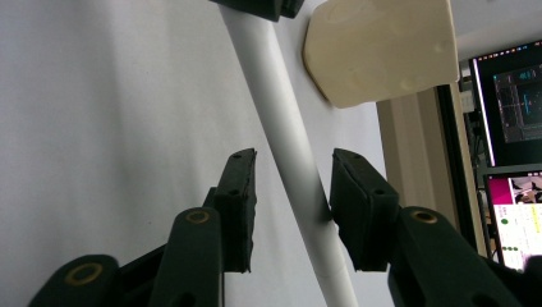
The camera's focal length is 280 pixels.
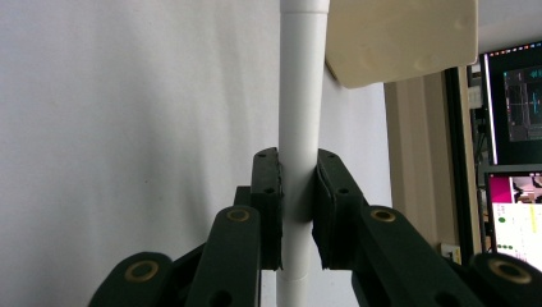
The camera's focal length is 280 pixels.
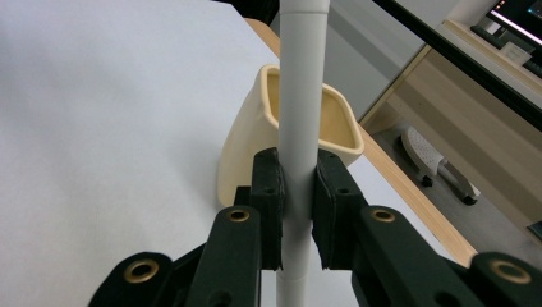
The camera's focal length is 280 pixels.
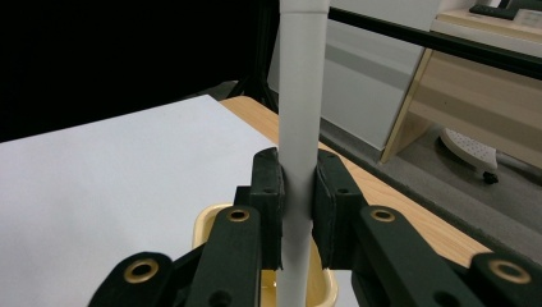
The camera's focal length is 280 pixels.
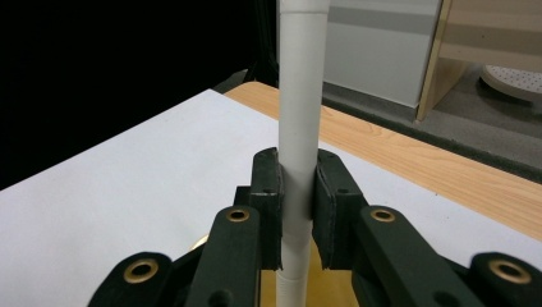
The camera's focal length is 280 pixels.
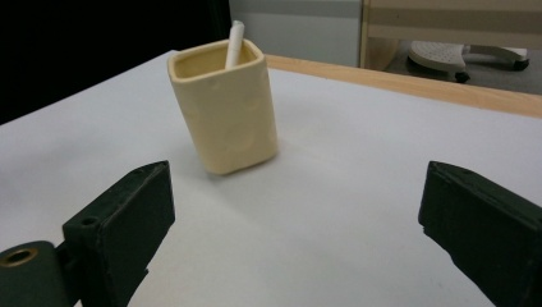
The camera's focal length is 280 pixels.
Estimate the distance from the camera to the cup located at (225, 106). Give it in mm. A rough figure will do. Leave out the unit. 234
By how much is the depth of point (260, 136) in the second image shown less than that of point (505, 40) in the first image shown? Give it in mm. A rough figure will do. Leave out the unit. 1154
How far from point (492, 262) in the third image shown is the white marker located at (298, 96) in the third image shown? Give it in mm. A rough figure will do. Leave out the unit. 59
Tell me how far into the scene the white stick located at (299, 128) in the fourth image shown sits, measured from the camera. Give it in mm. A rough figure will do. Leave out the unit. 86
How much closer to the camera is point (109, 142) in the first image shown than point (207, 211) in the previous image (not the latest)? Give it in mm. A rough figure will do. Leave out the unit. 192
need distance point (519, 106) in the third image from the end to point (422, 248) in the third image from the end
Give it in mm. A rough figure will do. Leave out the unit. 1299
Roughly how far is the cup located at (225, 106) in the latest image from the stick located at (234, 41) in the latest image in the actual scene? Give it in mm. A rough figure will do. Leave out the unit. 72
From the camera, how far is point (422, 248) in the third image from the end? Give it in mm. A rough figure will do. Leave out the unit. 57
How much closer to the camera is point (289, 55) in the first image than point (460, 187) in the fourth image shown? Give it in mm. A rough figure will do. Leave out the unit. 1195
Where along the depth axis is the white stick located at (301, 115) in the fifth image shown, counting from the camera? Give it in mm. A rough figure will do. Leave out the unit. 84
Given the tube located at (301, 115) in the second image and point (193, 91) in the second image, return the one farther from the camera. point (193, 91) in the second image
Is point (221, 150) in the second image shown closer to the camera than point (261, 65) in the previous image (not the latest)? Yep.
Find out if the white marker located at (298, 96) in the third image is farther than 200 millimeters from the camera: Nope.
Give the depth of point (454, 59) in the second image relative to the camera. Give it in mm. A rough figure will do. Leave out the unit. 206
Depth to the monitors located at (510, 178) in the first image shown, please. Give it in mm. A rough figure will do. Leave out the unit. 1280
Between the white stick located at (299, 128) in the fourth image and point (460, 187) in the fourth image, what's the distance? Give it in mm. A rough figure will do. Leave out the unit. 1661
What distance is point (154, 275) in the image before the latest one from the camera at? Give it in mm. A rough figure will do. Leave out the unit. 55
